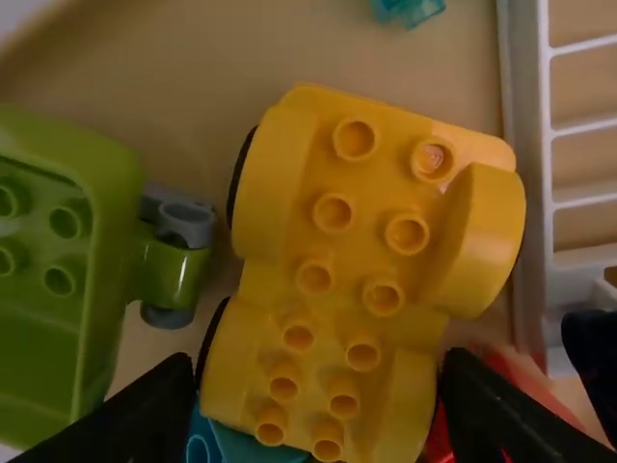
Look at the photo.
1. how far left-right is the white rack at (527, 173) relative to the hand
a: right 2 in
b: left 2 in
a
2. Please tell me how far I should go up or down in the gripper frame to center on the white rack at (527, 173).
a: down 2 in
b: up 2 in
b
3. How far do the arm's fingertips sit from the teal block at (241, 445)? Roughly is fine.
1 in
